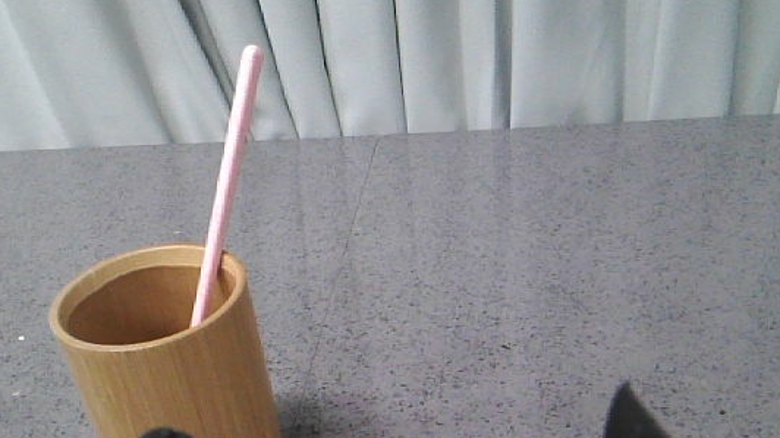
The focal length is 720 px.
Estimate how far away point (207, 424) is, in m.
0.30
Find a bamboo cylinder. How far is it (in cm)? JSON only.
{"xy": [181, 390], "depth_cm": 29.1}
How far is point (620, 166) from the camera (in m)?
0.66
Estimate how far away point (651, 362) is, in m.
0.43
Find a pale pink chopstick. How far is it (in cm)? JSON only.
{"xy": [226, 179], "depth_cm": 32.4}
